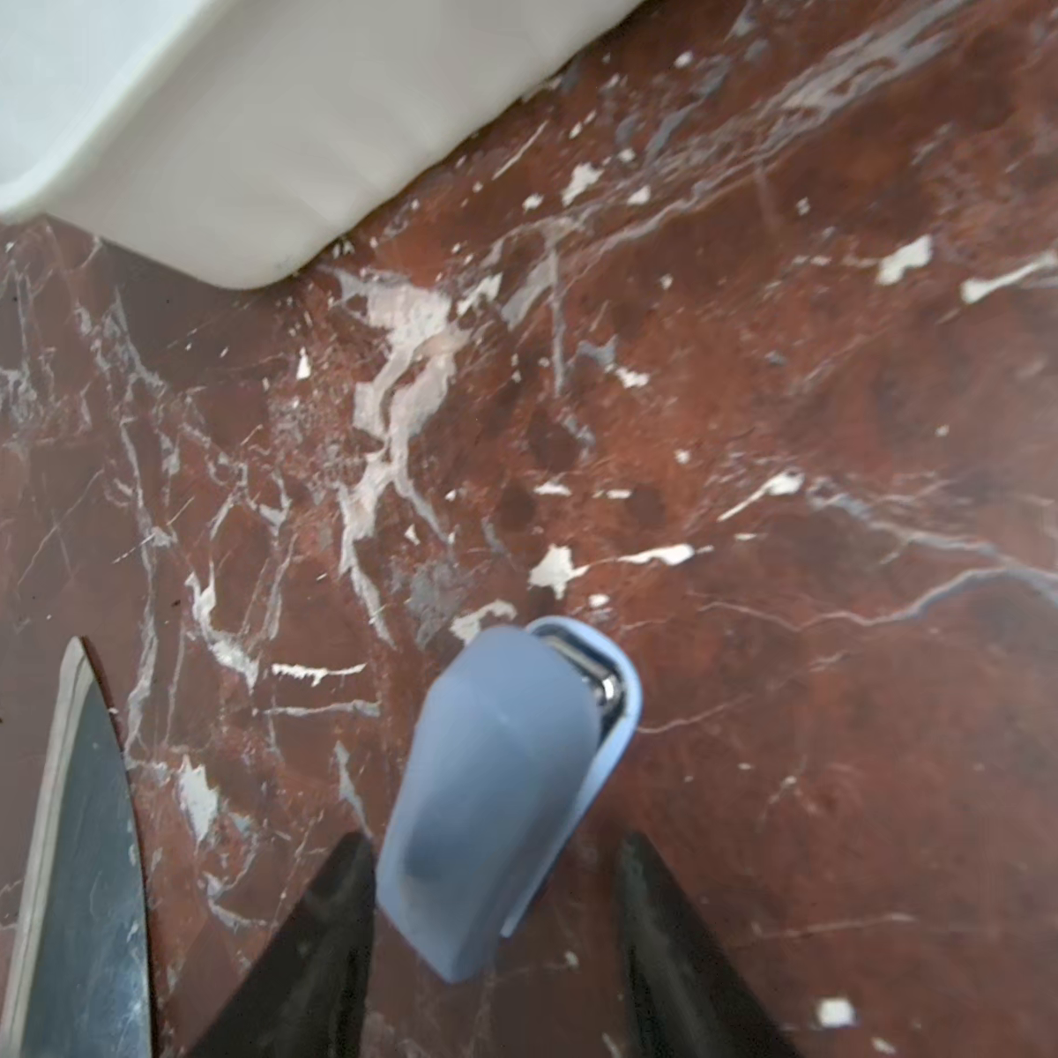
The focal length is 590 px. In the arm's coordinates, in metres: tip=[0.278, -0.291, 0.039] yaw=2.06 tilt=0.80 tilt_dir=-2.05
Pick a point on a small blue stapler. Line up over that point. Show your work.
Small blue stapler: at (498, 778)
Going straight down, the gripper lands at: (489, 869)
Gap right in the picture ≈ 0.005 m
Gap up in the picture ≈ 0.014 m
Picture right, in the arm's axes = (cos(yaw), sin(yaw)) = (cos(2.06), sin(2.06)) = (-0.470, 0.883)
Picture up, in the arm's axes = (-sin(yaw), cos(yaw)) = (-0.883, -0.470)
Move = gap right × picture right + gap up × picture up = 0.005 × (-0.470, 0.883) + 0.014 × (-0.883, -0.470) = (-0.015, -0.002) m
New position = tip + move = (0.278, -0.291) + (-0.015, -0.002) = (0.263, -0.293) m
Distance to move = √((-0.015)² + (-0.002)²) = 0.015 m
Lined up already (within 0.02 m)? 0.015 < 0.02, so yes
